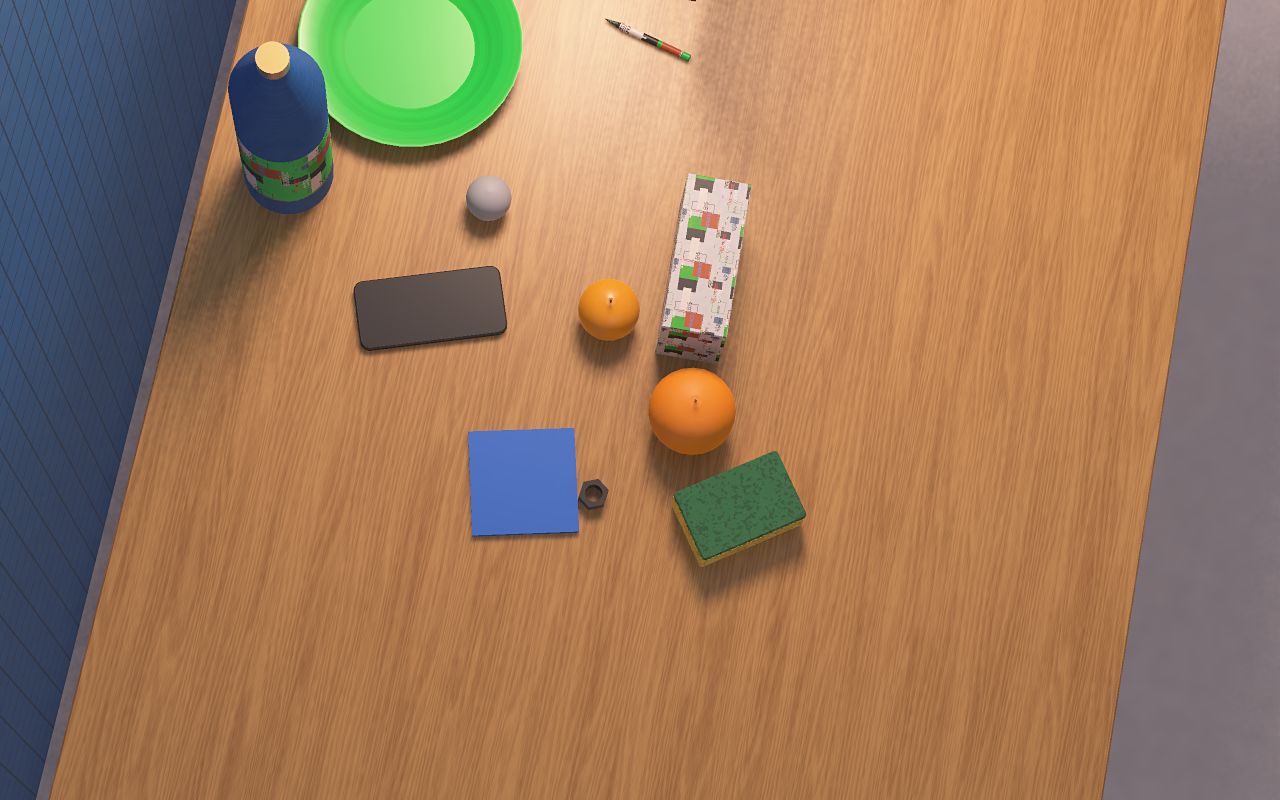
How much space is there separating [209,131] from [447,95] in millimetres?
1020

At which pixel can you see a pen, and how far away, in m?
(651, 40), 2.957 m

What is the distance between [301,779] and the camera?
9.045ft

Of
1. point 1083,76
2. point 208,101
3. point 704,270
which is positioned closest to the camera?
point 704,270

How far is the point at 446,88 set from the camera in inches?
115.47

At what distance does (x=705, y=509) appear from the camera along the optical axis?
2807mm

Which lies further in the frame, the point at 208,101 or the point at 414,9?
the point at 208,101

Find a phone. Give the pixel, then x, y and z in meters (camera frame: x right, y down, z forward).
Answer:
[430,308], at (-0.204, -0.089, 2.871)

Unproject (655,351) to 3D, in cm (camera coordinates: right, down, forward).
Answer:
(1.5, -4.7, 287.6)

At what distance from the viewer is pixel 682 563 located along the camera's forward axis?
9.295 feet

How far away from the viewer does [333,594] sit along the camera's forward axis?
2803 mm

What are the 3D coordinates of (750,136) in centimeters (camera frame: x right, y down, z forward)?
(11.0, -26.3, 294.6)

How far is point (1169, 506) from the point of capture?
383.9cm

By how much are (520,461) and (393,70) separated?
1.372ft

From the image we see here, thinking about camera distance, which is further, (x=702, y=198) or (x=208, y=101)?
(x=208, y=101)

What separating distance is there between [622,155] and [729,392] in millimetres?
281

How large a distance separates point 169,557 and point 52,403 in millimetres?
465

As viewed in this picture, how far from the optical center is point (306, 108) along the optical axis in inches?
104.83

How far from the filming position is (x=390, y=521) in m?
2.824
